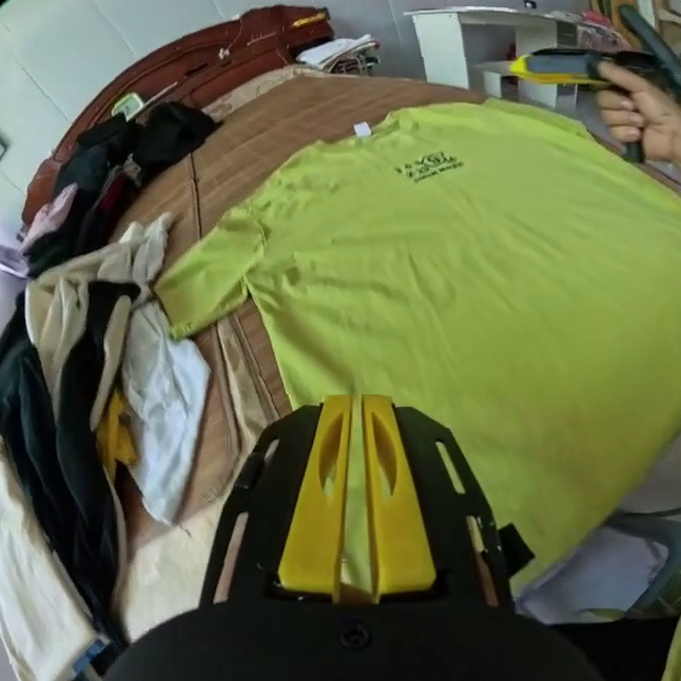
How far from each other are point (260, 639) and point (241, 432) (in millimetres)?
293

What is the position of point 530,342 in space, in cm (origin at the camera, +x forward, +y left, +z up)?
(23.7, -17.0, 0.5)

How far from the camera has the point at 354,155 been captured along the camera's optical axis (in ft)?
1.770

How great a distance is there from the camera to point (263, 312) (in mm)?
377

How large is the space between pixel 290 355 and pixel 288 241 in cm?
20.9

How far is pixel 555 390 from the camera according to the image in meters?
0.203

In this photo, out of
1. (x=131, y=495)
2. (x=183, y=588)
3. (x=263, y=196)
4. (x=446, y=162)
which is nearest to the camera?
(x=183, y=588)

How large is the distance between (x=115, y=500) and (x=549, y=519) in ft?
1.659

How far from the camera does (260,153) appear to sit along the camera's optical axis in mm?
743

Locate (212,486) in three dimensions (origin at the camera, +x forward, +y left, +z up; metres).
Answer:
(0.281, 0.143, -0.152)

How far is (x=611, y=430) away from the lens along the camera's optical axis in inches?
6.50

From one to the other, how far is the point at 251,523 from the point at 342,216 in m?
0.447

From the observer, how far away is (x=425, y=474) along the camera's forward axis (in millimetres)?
78

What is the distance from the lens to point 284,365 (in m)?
0.329

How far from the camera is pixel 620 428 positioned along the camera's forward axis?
163mm

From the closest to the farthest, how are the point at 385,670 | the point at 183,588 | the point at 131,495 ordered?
the point at 385,670
the point at 183,588
the point at 131,495

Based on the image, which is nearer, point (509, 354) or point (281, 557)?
point (281, 557)

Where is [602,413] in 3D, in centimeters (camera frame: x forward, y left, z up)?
(17.5, -20.9, -4.7)

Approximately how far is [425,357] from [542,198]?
302 mm

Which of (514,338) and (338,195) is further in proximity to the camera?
(338,195)

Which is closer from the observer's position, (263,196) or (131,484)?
(131,484)

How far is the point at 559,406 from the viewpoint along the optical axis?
19.4 centimetres

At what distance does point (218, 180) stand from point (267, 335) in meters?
0.622
